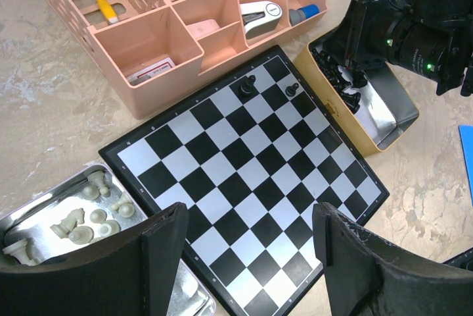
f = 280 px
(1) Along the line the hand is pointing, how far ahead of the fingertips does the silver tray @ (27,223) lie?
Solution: 5.8 cm
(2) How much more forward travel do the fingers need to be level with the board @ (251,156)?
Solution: 16.7 cm
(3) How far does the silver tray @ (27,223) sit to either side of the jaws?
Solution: 22.8 cm to the left
